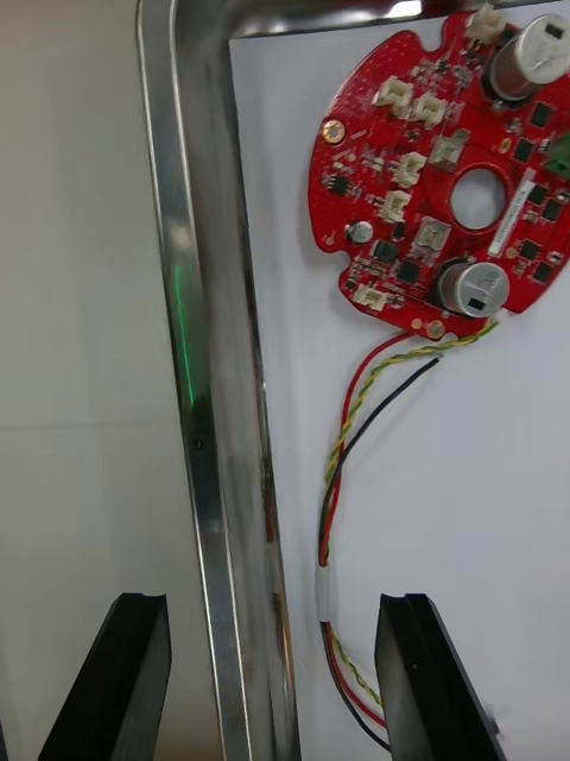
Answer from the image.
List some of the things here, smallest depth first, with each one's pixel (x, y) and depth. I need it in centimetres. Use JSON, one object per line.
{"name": "metal tray", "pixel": [190, 105], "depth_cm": 13.4}
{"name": "red circuit board", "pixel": [392, 272], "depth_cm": 14.9}
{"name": "colored wire bundle", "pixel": [341, 451], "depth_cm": 17.3}

